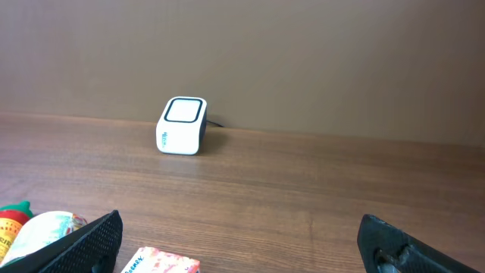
What is the depth gap between the gripper fingertips and the green lid, along the approach direction only? Reply in plain English.
That'd be 6.7 inches.
How far sideways must you move the gripper to be aligned with the green lid? Reply in plain English.
Close to 10.9 inches to the left.
